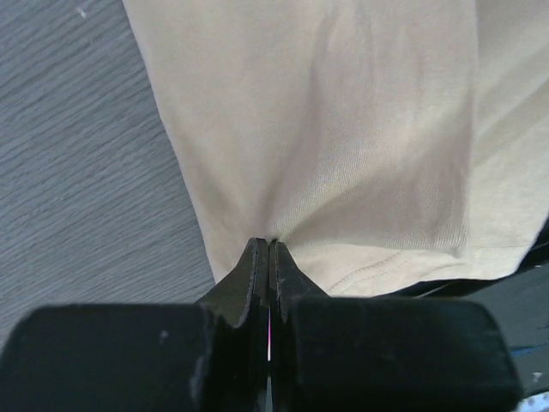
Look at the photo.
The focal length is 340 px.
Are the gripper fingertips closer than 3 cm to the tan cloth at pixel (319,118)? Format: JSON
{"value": false}
